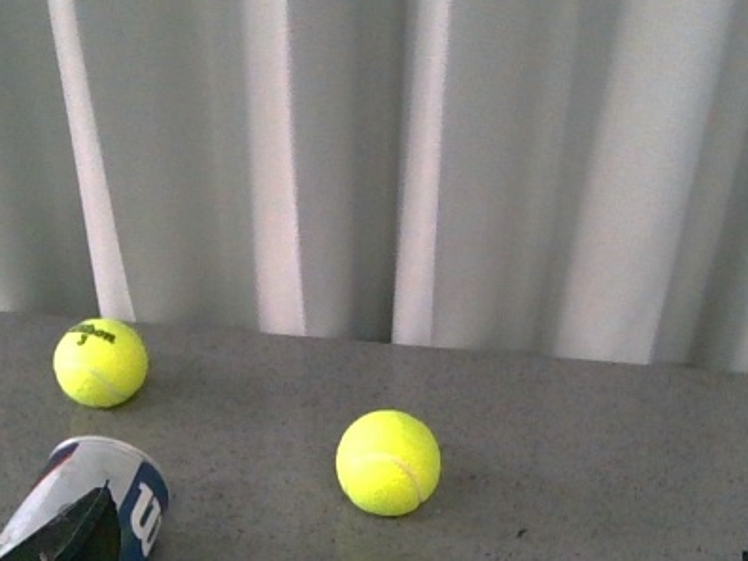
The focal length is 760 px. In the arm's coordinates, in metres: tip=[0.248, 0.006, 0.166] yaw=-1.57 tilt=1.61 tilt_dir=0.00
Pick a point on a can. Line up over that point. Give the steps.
Can: pixel (84, 463)
Going straight down, the gripper lands: below the picture
Offset right in the picture: about -0.158 m
Offset up in the picture: about 0.245 m
Picture right, in the arm's axes = (cos(yaw), sin(yaw)) = (cos(-1.57), sin(-1.57)) = (0.001, -1.000)
Picture up, in the arm's axes = (-sin(yaw), cos(yaw)) = (1.000, 0.001)
Move = offset right * picture right + offset up * picture up = -0.158 * (0.001, -1.000) + 0.245 * (1.000, 0.001) = (0.245, 0.158) m
Target = tip + move = (0.248, 0.006) + (0.245, 0.158) = (0.493, 0.164) m
Length of the move = sqrt(0.245^2 + 0.158^2) = 0.292 m
Already lined up (within 0.02 m)? 0.292 >= 0.02, so no
